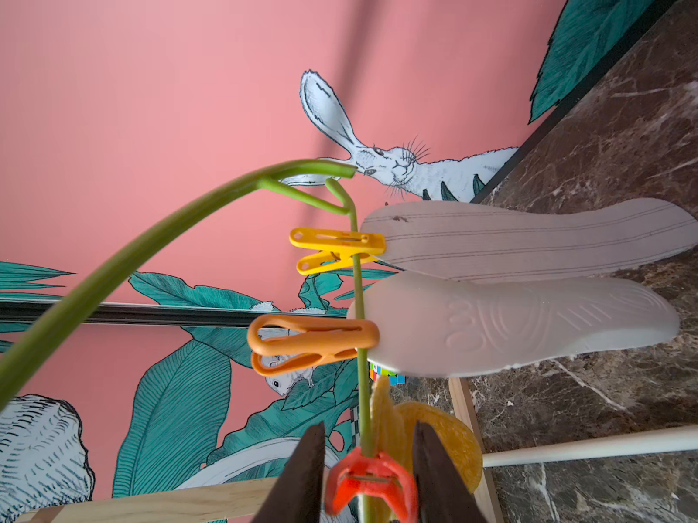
### From the camera, how far is the point at (362, 207)?
Options: 0.490 m | 0.296 m
0.490 m

### Between the point at (511, 400) and the point at (72, 490), how much farther out is the latter?
Options: 0.125 m | 0.217 m
0.217 m

### Compute the depth of the point at (241, 413) in camera coordinates.
Options: 0.698 m | 1.524 m
0.698 m

### For this photo, is the point at (630, 22) or the point at (57, 432) closer to the camera?
Options: the point at (630, 22) | the point at (57, 432)
the point at (630, 22)

### Looking at this photo, what's the depth of the point at (695, 189)?
Options: 0.315 m | 0.209 m
0.209 m

### how far is the point at (241, 413) from the point at (72, 490) in real life
Options: 0.158 m | 0.569 m | 0.300 m
0.300 m

